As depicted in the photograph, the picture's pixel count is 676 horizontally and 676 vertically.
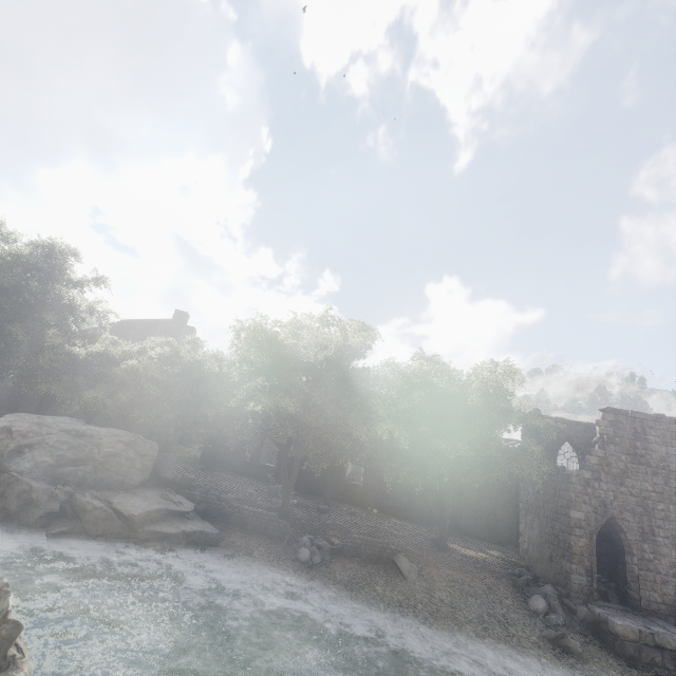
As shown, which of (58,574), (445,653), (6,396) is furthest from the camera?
(6,396)

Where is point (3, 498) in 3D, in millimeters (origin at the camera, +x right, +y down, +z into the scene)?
(-11652, 5578, 11781)

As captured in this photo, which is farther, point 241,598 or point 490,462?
point 490,462

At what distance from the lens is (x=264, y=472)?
3183cm

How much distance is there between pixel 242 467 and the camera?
32.0m

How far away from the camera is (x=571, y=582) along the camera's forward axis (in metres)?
16.6

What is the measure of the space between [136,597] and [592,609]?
19256 millimetres

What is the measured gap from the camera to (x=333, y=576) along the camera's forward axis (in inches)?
575

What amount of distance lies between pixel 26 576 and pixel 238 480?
1724 cm

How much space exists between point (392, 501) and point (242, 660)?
22.9m

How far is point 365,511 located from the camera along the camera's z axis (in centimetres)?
2700

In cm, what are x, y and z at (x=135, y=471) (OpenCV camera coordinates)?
(-973, 643, 1627)

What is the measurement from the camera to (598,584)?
59.5 feet

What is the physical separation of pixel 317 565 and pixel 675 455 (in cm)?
1969

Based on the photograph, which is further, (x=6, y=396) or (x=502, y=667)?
(x=6, y=396)

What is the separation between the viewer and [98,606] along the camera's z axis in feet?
33.1

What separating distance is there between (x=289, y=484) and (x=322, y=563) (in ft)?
14.5

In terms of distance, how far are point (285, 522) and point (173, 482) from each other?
21.9 feet

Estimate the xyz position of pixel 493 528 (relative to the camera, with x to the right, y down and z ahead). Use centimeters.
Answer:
(1371, 1677, 2973)

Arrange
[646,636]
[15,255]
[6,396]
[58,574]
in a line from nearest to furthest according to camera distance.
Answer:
1. [58,574]
2. [646,636]
3. [15,255]
4. [6,396]

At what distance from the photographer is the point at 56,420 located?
1492 centimetres

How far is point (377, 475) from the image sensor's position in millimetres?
31422

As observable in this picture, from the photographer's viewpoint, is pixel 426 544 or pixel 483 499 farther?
pixel 483 499
